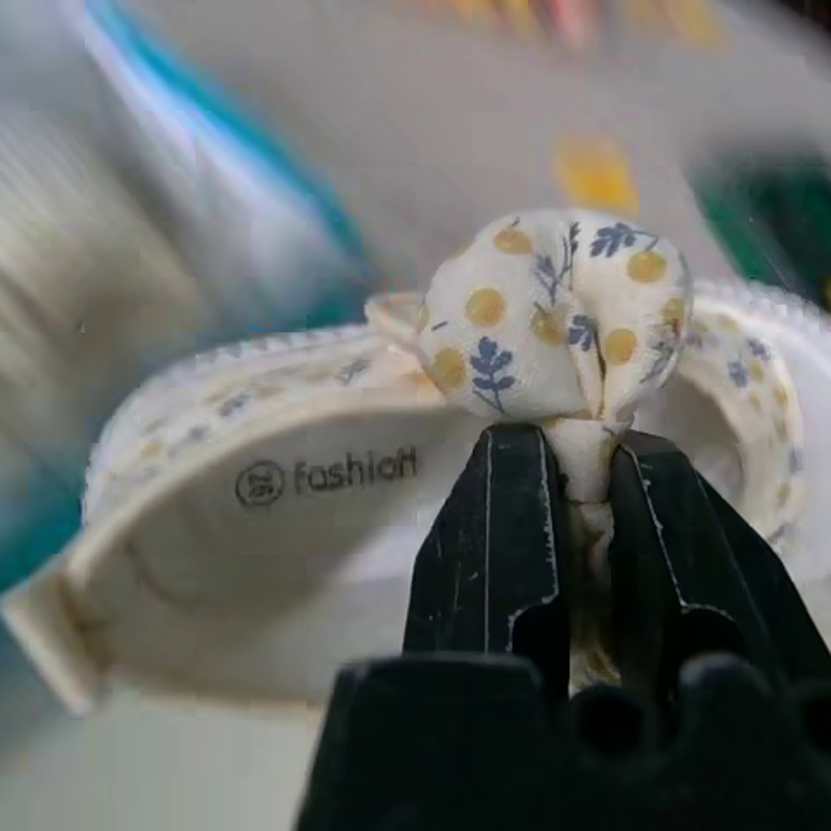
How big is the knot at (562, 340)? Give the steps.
Actual size ≈ 3.7 cm
Edges: (435, 274), (654, 388)
Apparent size = sqrt((654 - 435)^2 + (388 - 274)^2) = 247 px
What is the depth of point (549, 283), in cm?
9.5
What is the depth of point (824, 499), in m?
0.147
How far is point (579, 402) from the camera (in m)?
0.091
